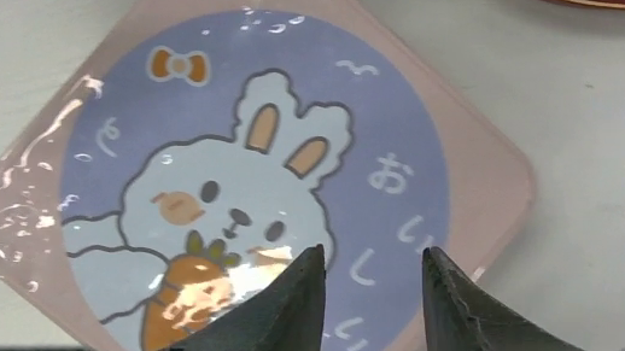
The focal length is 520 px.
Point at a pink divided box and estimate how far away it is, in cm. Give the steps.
Pixel: (250, 135)
Endpoints: (87, 60), (417, 349)
Apparent span = √((417 − 87)² + (349 − 60)²) = 439 px
Actual span ≈ 18.1 cm
Depth = focal length × actual span ÷ apparent span = 520 × 18.1 ÷ 439 = 21.4 cm
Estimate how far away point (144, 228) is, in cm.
21.6
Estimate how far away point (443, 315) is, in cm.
9.3
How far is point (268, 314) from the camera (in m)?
0.09
